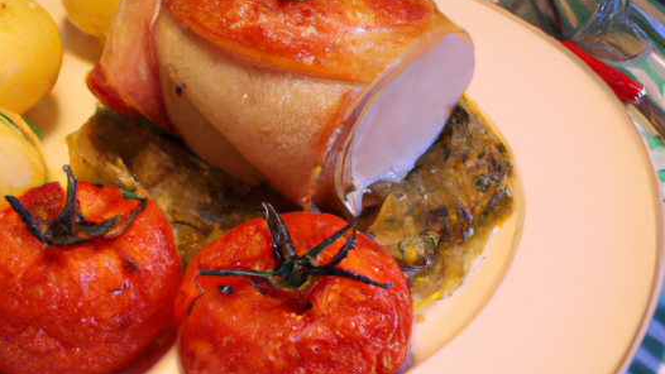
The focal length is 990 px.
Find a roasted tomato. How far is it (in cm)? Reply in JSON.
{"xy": [291, 317], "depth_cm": 23.4}
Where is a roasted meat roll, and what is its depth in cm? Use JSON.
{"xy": [288, 65], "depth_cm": 26.2}
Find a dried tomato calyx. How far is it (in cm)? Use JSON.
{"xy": [297, 264], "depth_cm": 23.4}
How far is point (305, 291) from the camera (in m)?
0.238
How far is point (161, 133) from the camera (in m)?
0.316
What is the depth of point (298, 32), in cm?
26.2
